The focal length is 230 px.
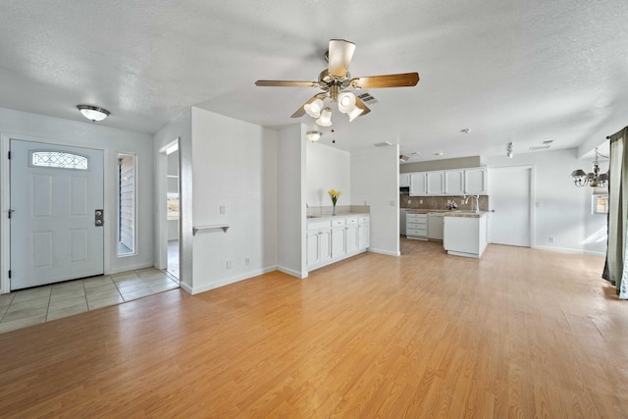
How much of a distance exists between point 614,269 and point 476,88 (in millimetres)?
3552

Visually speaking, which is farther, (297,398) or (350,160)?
(350,160)

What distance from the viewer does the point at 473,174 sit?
22.1 feet

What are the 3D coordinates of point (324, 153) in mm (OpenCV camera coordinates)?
(240, -1302, 5457)

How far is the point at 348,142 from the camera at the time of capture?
515cm

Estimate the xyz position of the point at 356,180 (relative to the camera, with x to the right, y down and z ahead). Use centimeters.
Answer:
(111, -77, 611)

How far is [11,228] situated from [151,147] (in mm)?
2227

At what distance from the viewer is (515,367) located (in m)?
1.82

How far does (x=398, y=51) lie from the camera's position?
1955mm

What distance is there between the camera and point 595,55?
6.55 ft

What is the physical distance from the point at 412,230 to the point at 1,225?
8788 millimetres

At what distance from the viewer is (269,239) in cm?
422

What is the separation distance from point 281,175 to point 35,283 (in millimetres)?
4001

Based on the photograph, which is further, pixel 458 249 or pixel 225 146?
pixel 458 249

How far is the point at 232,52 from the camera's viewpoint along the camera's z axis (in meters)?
1.99

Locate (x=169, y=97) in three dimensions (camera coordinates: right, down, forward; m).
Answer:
(-1.77, -1.37, 2.87)

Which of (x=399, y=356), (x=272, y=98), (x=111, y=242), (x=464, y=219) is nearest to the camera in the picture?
(x=399, y=356)

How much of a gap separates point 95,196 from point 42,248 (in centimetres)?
100

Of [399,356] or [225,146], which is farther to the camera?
[225,146]

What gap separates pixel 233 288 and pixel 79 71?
2.97 metres

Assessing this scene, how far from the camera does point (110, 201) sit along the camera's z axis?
4.08 meters

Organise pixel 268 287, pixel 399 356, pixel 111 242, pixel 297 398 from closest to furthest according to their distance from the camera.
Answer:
pixel 297 398, pixel 399 356, pixel 268 287, pixel 111 242

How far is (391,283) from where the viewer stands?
3654mm
